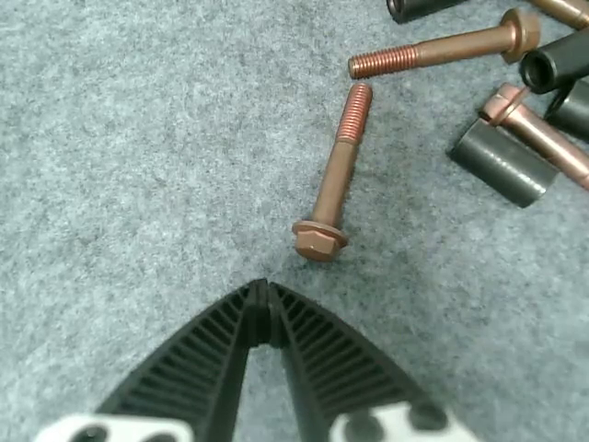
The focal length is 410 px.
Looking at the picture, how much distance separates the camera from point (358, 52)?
0.181 m

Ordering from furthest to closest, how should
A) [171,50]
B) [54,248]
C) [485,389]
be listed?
[171,50] → [54,248] → [485,389]

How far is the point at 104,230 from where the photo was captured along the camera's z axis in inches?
6.47

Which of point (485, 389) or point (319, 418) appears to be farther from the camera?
point (485, 389)

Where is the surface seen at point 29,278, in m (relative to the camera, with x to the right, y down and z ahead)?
(-0.102, 0.022, 0.161)

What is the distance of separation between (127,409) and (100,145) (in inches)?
5.01

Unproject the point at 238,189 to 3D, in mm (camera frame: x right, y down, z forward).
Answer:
(-22, -13, 167)

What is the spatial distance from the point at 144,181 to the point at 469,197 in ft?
0.425

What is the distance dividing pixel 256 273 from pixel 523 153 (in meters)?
0.106

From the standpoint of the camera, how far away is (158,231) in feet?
0.536

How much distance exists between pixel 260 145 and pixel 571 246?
12.5cm

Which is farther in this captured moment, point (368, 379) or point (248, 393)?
point (248, 393)

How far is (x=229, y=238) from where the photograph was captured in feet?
0.530

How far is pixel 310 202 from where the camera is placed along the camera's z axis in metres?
0.164

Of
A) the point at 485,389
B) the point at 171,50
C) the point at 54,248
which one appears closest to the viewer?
the point at 485,389

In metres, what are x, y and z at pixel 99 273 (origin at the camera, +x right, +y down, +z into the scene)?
(-0.074, 0.020, 0.160)

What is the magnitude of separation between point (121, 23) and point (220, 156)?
83 millimetres

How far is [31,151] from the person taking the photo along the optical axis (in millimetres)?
174

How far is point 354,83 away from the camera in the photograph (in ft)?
0.580

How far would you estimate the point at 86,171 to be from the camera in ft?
0.562

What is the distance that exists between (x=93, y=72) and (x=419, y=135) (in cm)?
14.4

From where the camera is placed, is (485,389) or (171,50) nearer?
(485,389)

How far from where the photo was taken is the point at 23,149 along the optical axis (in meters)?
0.175
